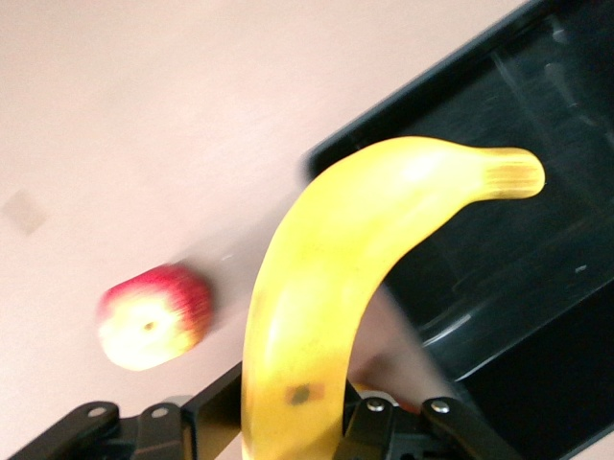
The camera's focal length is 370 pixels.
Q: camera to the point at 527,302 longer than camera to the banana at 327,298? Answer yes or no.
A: yes
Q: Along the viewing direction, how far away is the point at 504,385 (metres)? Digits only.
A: 0.289
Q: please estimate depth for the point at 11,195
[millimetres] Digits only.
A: 283
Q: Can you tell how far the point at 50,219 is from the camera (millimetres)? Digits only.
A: 287
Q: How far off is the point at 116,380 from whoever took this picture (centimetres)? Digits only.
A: 30.7
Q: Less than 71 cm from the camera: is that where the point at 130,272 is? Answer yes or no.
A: yes
